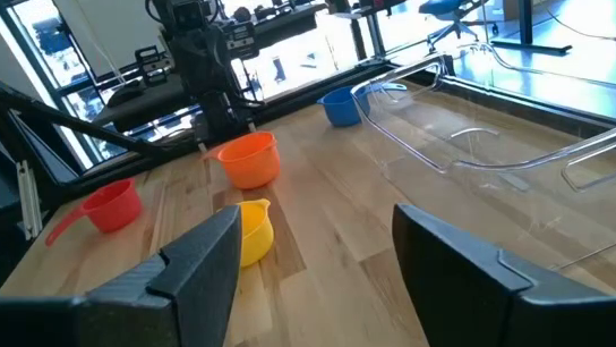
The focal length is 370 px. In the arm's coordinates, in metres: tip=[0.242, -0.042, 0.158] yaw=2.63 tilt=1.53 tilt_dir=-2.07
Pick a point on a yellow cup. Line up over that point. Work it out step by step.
Yellow cup: pixel (258, 233)
Going straight down, the gripper lands: below the picture
Offset right in the picture ≈ -0.083 m
Offset up in the picture ≈ 0.215 m
Picture right, in the arm's axes = (cos(yaw), sin(yaw)) = (cos(2.63), sin(2.63)) = (-0.872, 0.490)
Picture up, in the arm's axes = (-sin(yaw), cos(yaw)) = (-0.490, -0.872)
Move = offset right · picture right + offset up · picture up = -0.083 · (-0.872, 0.490) + 0.215 · (-0.490, -0.872) = (-0.033, -0.228) m
Target = tip + move = (0.242, -0.042) + (-0.033, -0.228) = (0.209, -0.270) m
Length of the move = √((-0.033)² + (-0.228)²) = 0.230 m
Already lined up (within 0.02 m)? 0.230 ≥ 0.02, so no
